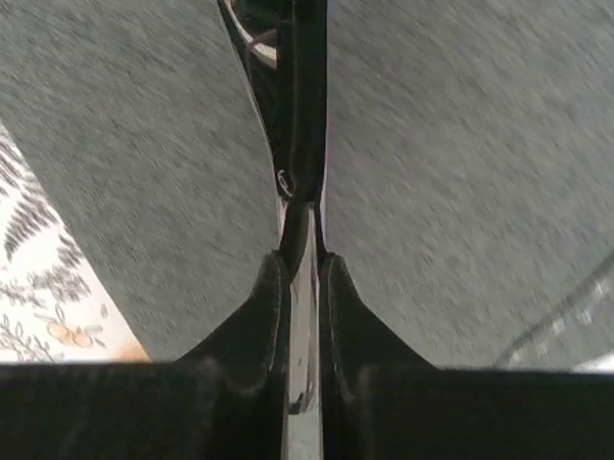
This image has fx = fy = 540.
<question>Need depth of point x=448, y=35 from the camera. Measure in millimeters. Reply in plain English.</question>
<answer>Roughly 149 mm.</answer>
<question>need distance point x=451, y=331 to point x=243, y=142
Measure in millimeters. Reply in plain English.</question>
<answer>Best guess: 113 mm.</answer>
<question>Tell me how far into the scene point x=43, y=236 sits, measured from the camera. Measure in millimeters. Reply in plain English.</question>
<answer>Depth: 202 mm.</answer>
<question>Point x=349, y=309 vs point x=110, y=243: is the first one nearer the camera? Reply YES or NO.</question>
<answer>YES</answer>
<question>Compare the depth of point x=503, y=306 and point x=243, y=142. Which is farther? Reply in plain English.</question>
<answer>Point x=503, y=306 is deeper.</answer>
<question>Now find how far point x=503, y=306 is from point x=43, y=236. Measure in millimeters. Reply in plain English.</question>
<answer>Around 176 mm.</answer>
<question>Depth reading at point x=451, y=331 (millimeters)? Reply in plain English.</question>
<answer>It's roughly 217 mm from the lens.</answer>
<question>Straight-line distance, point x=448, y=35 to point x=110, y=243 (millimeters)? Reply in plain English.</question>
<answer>It comes to 136 mm.</answer>
